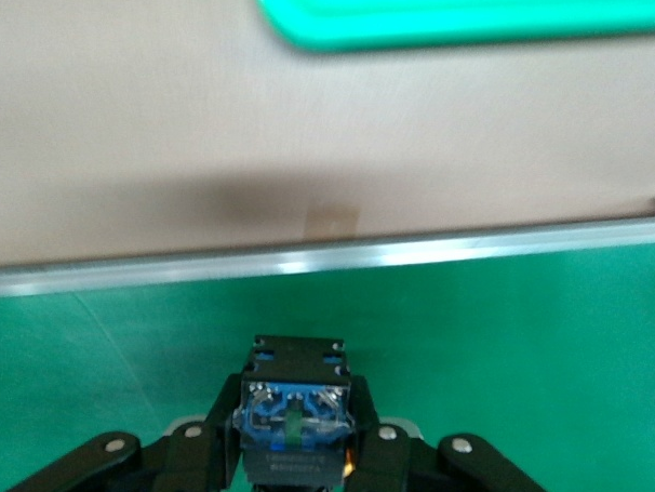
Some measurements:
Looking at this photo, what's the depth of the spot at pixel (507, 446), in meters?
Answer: approx. 0.23 meters
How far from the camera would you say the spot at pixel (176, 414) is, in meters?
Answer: approx. 0.20 meters
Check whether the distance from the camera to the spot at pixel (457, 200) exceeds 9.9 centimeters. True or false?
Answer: true
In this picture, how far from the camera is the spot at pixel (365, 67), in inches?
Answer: approx. 8 inches
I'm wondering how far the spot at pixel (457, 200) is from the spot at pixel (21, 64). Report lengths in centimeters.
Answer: approx. 24 centimeters
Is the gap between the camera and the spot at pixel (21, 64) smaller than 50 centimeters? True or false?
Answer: true
